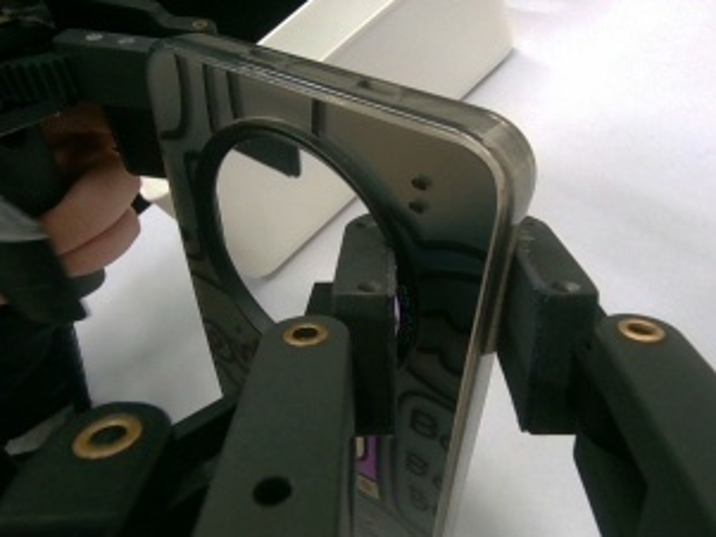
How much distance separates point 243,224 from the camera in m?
0.326

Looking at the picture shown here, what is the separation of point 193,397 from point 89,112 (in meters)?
0.195

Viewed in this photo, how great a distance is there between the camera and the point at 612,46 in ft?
1.098

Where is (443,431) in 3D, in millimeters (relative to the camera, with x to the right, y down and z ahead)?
(17, 32, 100)

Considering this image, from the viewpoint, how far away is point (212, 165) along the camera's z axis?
10.3cm

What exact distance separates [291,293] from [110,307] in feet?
0.642

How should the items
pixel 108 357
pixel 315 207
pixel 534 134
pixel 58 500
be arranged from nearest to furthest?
1. pixel 58 500
2. pixel 534 134
3. pixel 315 207
4. pixel 108 357

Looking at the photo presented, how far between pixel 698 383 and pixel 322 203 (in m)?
0.303

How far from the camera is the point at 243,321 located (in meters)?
0.126

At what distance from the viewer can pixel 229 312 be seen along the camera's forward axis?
12.6 cm

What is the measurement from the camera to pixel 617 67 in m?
0.319

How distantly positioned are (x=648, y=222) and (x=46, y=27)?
0.832 feet

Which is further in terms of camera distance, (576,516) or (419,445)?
(576,516)

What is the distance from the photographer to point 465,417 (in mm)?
96

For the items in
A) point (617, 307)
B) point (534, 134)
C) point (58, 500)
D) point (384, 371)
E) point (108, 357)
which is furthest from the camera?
point (108, 357)

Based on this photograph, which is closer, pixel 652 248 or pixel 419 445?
pixel 419 445

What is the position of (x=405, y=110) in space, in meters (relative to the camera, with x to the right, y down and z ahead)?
(0.007, -0.022, 0.071)

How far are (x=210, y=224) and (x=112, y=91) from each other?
82mm

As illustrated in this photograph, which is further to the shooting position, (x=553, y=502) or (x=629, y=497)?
(x=553, y=502)

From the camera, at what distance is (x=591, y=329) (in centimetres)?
7.1

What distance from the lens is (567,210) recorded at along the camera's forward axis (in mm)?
270

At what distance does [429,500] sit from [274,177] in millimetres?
240

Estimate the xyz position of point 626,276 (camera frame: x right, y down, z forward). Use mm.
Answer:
(125, 4, 229)
